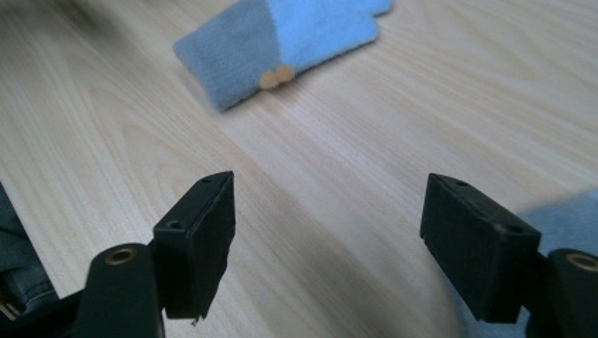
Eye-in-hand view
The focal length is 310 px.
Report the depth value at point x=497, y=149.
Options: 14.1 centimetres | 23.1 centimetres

14.1 centimetres

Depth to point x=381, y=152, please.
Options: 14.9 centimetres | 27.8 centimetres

14.9 centimetres

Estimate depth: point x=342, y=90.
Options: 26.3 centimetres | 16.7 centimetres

16.7 centimetres

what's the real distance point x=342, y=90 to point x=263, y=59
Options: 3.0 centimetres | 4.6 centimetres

4.6 centimetres

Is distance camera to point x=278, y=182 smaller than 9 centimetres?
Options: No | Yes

No

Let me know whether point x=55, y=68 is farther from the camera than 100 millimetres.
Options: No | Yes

Yes

